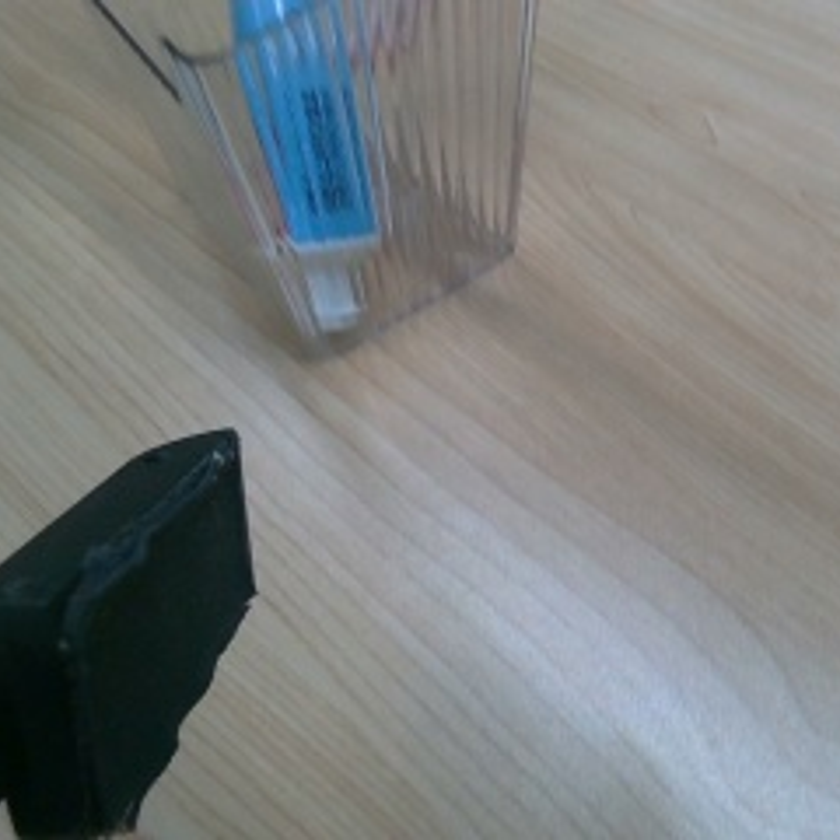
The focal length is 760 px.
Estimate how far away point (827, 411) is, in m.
0.23
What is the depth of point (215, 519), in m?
0.08
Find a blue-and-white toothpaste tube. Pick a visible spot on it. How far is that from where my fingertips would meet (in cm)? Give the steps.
Where the fingertips would meet: at (569, 463), depth ≈ 11.2 cm
Blue-and-white toothpaste tube: at (292, 40), depth ≈ 15.2 cm
Ahead = object depth - fingertip depth = 15.2 - 11.2 = 4.0 cm
Right of the fingertips ≈ -5.2 cm
Down from the fingertips ≈ -8.3 cm
Total distance = sqrt(ahead^2 + right^2 + down^2) = sqrt(4.0^2 + (-5.2)^2 + (-8.3)^2) = 10.6 cm
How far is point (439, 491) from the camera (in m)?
0.21
